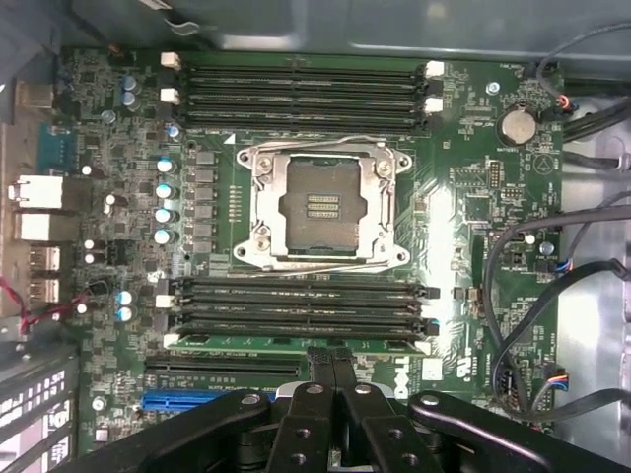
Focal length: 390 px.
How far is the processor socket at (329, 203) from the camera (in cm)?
22.8
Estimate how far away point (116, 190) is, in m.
0.229
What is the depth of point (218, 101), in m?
0.227
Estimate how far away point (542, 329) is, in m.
0.230
